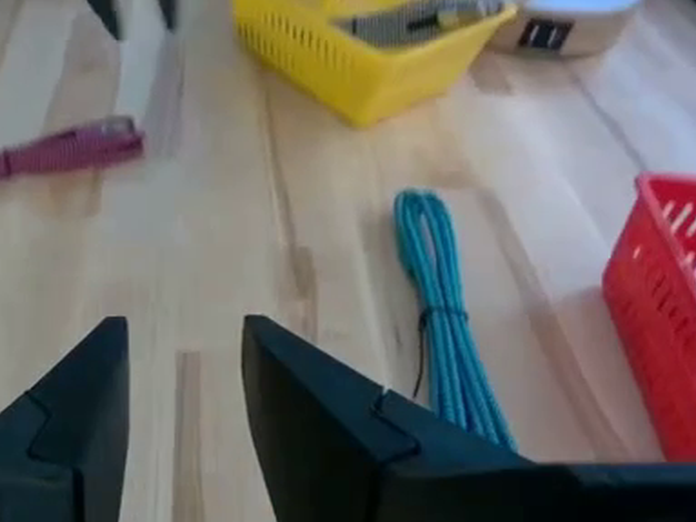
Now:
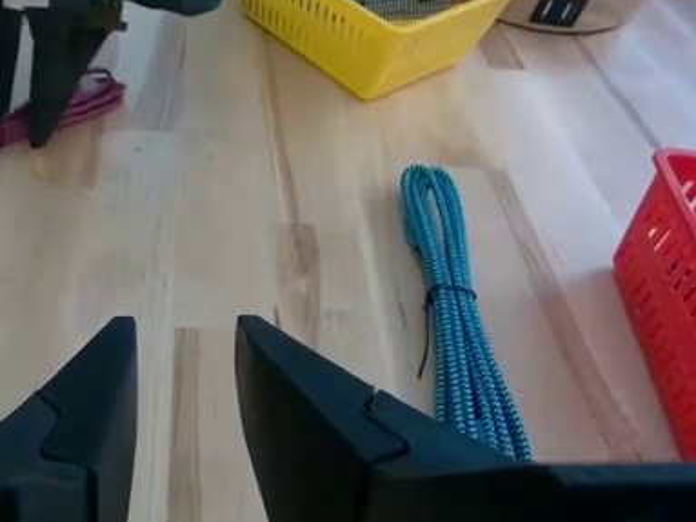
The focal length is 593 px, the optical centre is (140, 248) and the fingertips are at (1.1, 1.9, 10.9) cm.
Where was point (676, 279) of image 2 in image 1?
[661, 298]
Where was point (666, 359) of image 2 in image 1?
[653, 376]
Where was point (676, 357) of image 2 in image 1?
[663, 374]
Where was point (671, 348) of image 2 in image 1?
[657, 365]
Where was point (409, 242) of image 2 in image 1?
[404, 265]
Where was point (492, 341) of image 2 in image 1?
[484, 363]
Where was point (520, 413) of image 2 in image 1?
[512, 433]
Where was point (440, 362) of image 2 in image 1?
[434, 384]
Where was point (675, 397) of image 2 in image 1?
[663, 413]
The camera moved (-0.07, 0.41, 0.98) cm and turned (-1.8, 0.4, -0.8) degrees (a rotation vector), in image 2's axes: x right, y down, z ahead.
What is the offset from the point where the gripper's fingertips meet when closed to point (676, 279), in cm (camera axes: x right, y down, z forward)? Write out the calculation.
In image 1: (661, 298)
Lens distortion: small
Corrected for the turn = (661, 298) rotated by (1.8, -0.4, 0.8) degrees = (652, 286)
Shift in x = 652 - 676 = -24 px
Pixels from centre = 652 - 140 = 512 px
Depth = (focal length · move right - pixels from centre · move ahead) / shift = (593 · (-0.07) - 512 · 0.98) / (-24) = (-41.51 - 501.76) / (-24) = -543.27 / (-24) = 22.6 cm
Right of the camera ≈ 20.7 cm
Down from the camera ≈ 1.2 cm
From the fingertips = (right, down, depth) - fingertips = (20.7, 1.2, 22.6) - (1.1, 1.9, 10.9) = (19.6, -0.7, 11.7) cm
Between the fingers? no
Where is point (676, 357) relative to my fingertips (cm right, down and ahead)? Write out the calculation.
In image 1: (663, 374)
Lens distortion: small
Corrected for the turn = (663, 374) rotated by (1.8, -0.4, 0.8) degrees = (651, 361)
Shift in x = 651 - 676 = -25 px
Pixels from centre = 651 - 140 = 511 px
Depth = (focal length · move right - pixels from centre · move ahead) / shift = (593 · (-0.07) - 511 · 0.98) / (-25) = (-41.51 - 500.78) / (-25) = -542.29 / (-25) = 21.7 cm
Right of the camera ≈ 19.9 cm
Down from the camera ≈ 4.0 cm
From the fingertips = (right, down, depth) - fingertips = (19.9, 4.0, 21.7) - (1.1, 1.9, 10.9) = (18.8, 2.1, 10.8) cm
Between the fingers? no
